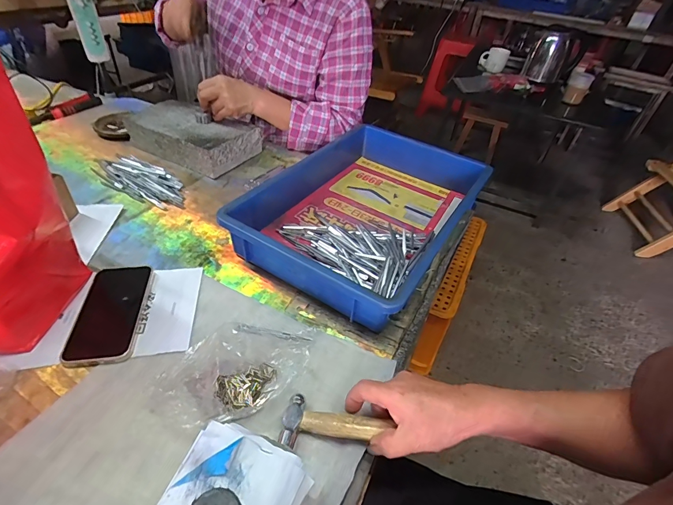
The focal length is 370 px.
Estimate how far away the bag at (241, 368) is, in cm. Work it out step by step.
Edge pixels: (183, 427), (300, 332)
Real span ≈ 17.1 cm
Span in the image = √((300 − 183)² + (427 − 332)²) = 151 px
Distance from the camera = focal length × real span / span in the image = 370 × 17.1 / 151 = 41.9 cm
